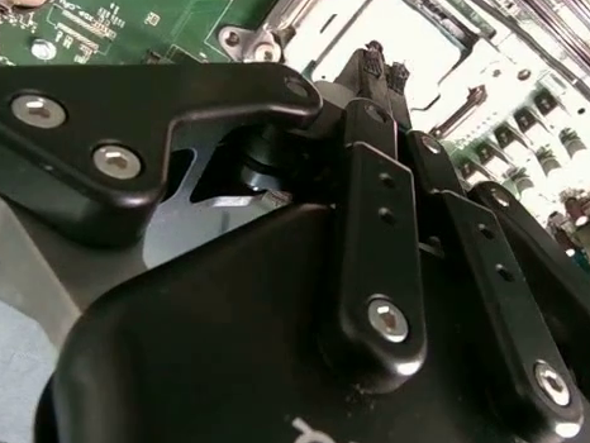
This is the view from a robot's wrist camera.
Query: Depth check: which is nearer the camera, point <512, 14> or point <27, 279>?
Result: Point <27, 279> sits closer.
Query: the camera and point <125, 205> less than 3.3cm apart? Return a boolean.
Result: false
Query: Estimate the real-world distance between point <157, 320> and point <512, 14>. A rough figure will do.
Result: 16cm or so.
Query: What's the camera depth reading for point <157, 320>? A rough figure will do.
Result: Its depth is about 6cm.
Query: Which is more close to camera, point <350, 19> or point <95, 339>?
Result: Point <95, 339> sits closer.
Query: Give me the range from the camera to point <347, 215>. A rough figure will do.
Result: Approximately 9cm.
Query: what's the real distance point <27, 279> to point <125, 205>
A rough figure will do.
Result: They're about 2cm apart.
